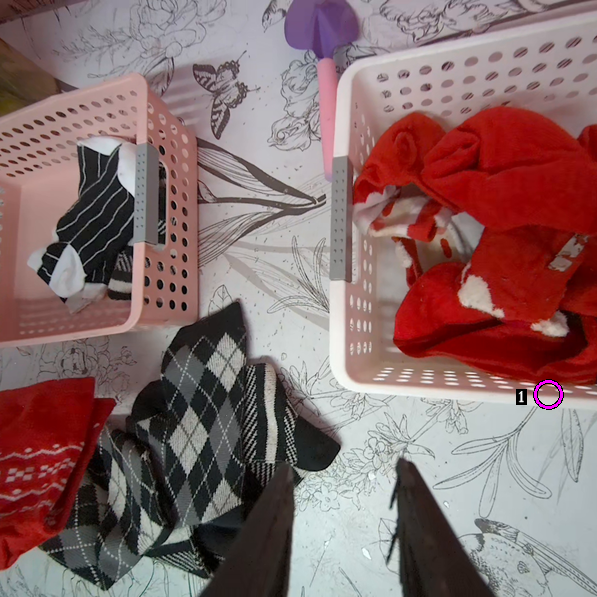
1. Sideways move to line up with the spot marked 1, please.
Right by 10.8cm.
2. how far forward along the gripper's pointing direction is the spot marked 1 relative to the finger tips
~7.6cm.
